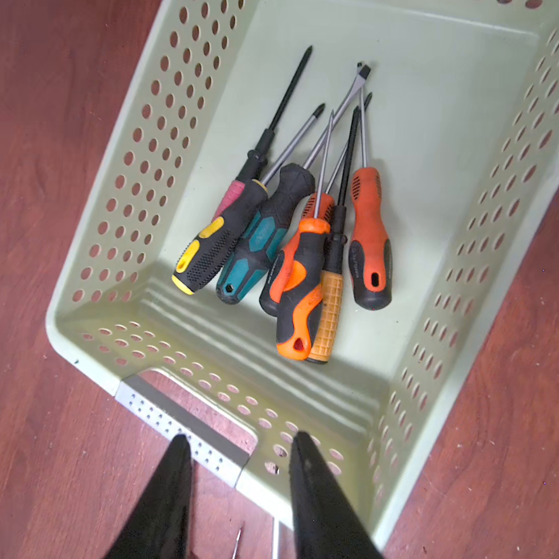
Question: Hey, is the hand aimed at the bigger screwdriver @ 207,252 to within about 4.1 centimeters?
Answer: yes

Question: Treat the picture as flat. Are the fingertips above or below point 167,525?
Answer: above

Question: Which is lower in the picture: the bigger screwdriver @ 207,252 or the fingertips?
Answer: the fingertips

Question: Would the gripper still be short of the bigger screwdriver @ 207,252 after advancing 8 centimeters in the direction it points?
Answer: yes

